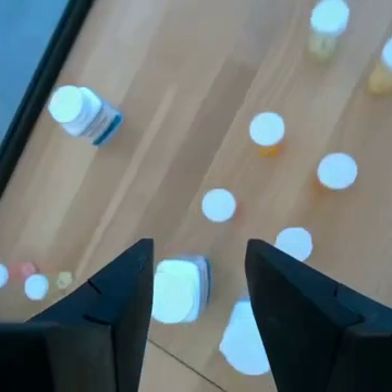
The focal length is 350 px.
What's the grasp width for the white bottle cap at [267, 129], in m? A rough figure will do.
0.03 m
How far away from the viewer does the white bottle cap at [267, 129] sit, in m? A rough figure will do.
0.27 m
